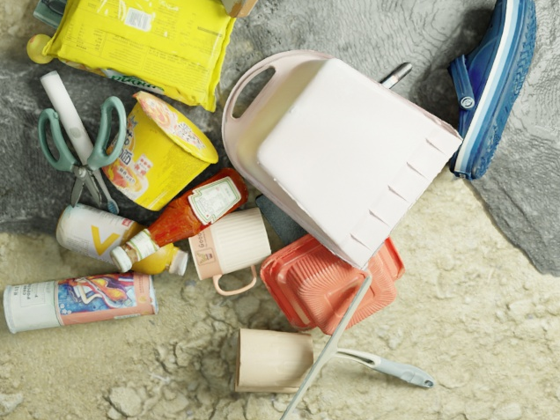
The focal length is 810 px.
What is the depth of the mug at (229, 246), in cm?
113.8
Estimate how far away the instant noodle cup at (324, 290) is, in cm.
112.0
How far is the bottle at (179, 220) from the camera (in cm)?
108.7
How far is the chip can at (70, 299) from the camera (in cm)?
117.1
